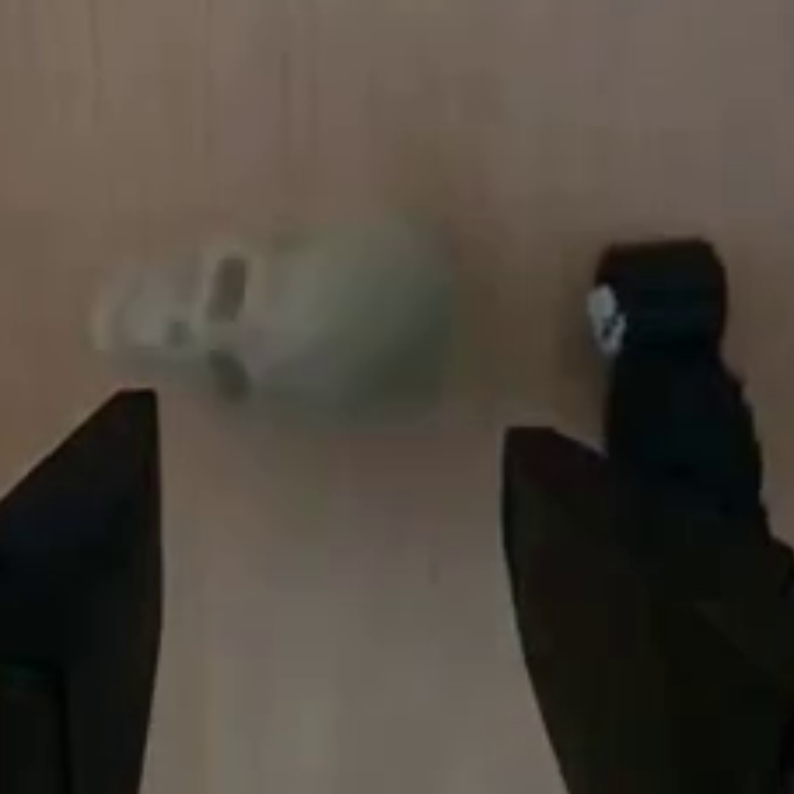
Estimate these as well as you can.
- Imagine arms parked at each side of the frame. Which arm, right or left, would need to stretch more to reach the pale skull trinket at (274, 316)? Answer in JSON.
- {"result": "right"}
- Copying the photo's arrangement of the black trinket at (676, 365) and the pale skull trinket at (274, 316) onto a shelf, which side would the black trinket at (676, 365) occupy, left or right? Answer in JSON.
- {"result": "right"}
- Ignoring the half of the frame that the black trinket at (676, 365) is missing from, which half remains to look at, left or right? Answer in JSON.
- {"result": "right"}
